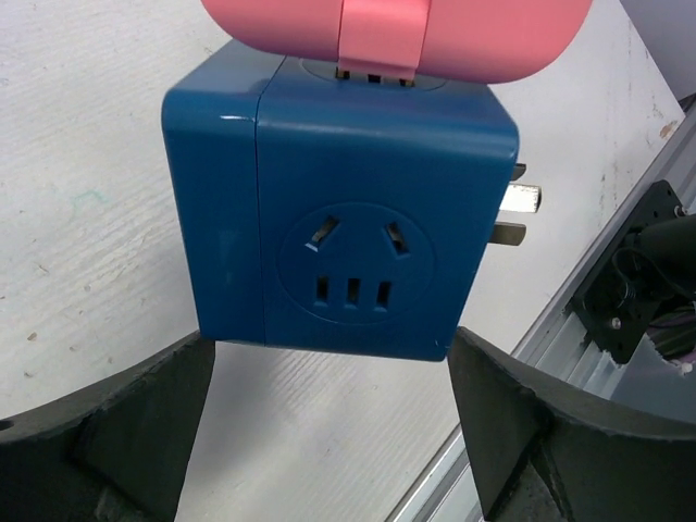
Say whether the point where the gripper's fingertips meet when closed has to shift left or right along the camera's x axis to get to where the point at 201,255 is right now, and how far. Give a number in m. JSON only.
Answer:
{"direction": "left", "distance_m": 0.023}

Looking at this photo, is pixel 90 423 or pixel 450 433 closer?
pixel 90 423

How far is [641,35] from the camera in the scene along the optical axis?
51.6 centimetres

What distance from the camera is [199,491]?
0.643 ft

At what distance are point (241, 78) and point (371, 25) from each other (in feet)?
0.08

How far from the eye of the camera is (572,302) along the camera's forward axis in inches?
13.26

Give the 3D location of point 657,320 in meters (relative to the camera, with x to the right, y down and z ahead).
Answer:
(0.277, 0.051, 0.384)

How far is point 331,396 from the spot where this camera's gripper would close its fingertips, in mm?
98

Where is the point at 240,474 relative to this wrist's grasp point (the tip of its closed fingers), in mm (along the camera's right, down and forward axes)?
(-48, 78, 57)

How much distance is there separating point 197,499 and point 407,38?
0.686ft

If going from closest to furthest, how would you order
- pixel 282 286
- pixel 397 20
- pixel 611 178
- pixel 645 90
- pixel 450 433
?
pixel 397 20 → pixel 282 286 → pixel 450 433 → pixel 611 178 → pixel 645 90

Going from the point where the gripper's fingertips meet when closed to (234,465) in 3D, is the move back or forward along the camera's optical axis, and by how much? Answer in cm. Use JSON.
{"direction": "forward", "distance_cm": 5.7}

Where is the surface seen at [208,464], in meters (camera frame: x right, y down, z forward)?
(-0.070, 0.095, 0.200)

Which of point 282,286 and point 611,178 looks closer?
point 282,286

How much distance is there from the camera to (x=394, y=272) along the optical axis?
0.09 metres

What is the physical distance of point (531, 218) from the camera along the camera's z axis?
1.103 ft

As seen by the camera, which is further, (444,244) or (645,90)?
(645,90)

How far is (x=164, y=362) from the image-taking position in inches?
4.31

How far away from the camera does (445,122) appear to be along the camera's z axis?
0.07 m

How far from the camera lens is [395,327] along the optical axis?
9.7 cm

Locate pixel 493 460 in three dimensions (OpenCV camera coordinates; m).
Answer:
(0.035, 0.049, 0.106)

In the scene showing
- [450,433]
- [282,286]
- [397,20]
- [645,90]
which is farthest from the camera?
[645,90]

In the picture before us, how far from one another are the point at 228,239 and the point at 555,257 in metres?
0.32

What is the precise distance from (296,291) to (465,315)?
0.710ft

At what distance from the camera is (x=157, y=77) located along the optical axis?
22.2 centimetres

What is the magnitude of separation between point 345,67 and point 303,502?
213 mm

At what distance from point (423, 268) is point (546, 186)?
1.018 ft
